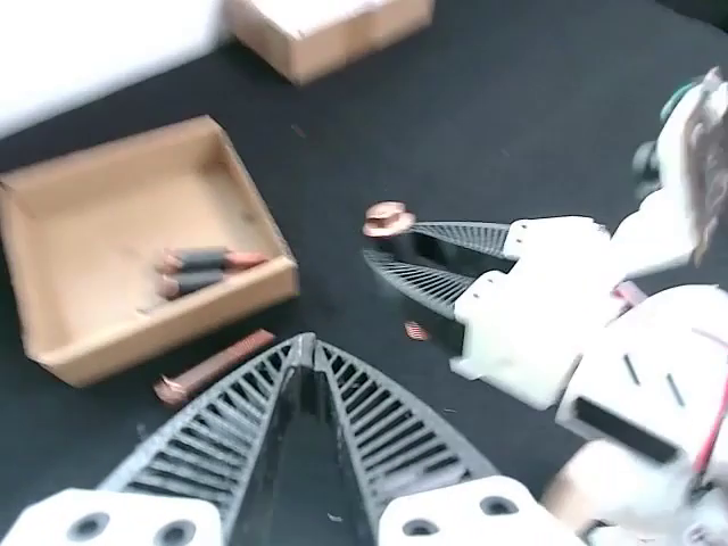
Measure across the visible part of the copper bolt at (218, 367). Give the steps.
Physical size ≈ 7.8 cm
Opposite edges: (158, 398), (272, 341)
Size in pixels = sqrt((272 - 158)^2 + (398 - 341)^2) = 127 px
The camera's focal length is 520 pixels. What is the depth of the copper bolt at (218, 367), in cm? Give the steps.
Depth = focal length * physical size / size in pixels = 520 * 7.8 / 127 = 31.9 cm
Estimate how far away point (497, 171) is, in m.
0.462
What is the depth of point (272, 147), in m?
0.458
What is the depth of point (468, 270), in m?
0.236
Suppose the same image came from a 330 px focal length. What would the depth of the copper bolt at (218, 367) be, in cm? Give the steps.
Depth = focal length * physical size / size in pixels = 330 * 7.8 / 127 = 20.3 cm
